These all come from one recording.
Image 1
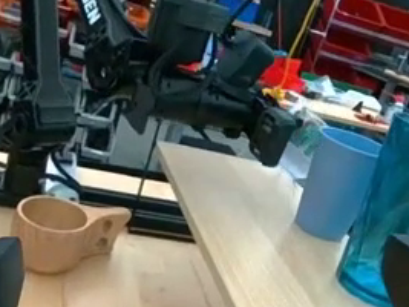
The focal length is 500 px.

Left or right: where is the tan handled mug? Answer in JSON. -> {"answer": "left"}
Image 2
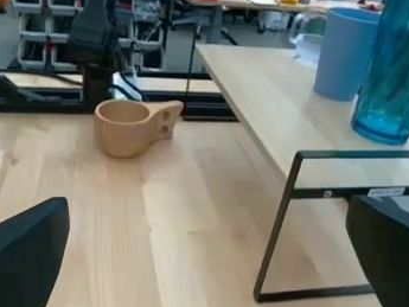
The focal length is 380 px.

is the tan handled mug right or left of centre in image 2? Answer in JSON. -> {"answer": "left"}
